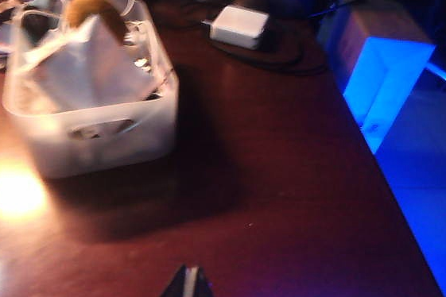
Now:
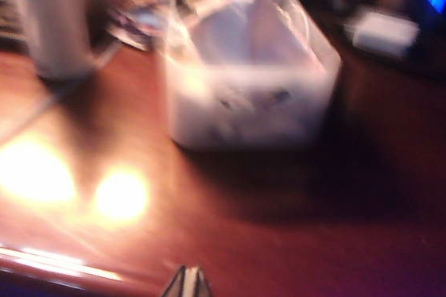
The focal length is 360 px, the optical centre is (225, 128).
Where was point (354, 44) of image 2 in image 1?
[215, 40]
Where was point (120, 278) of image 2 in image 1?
out of view
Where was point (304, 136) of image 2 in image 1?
[159, 151]
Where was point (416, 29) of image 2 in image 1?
[266, 23]
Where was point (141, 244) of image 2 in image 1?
[9, 285]
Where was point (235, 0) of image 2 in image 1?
[70, 43]
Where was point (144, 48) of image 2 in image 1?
[1, 66]
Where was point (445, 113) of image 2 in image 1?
[283, 105]
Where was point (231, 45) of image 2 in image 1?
[73, 84]
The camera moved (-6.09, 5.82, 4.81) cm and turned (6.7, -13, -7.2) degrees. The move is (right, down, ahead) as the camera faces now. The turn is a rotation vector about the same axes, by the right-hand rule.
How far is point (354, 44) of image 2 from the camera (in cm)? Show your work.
Match in image 1: (215, 40)
Lens distortion: small
Corrected for the turn = (215, 40) rotated by (-6.7, 13, 7.2) degrees = (305, 87)
Disparity in x = 305 - 354 = -49 px
Pixels from centre = 305 - 225 = 80 px
Depth = (focal length * move right - pixels from centre * move ahead) / disparity = (360 * (-6.09) - 80 * 4.81) / (-49) = (-2192.4 - 384.8) / (-49) = -2577.2 / (-49) = 52.6 cm
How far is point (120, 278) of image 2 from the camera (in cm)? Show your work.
Match in image 1: out of view, so can't triangulate
Depth ≈ 23.2 cm
